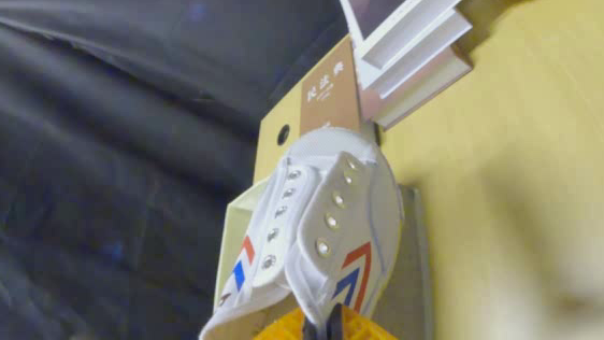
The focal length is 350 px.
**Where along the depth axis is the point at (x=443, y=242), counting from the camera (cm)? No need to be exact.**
It's 36 centimetres away.

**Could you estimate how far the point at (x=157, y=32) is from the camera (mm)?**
Around 891 millimetres.

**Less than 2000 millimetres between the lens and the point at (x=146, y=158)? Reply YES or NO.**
YES

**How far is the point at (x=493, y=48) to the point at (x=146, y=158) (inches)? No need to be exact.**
Somewhere around 35 inches.

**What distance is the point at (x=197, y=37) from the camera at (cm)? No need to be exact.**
Close to 91 centimetres.

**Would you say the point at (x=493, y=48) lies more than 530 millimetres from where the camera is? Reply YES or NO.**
NO

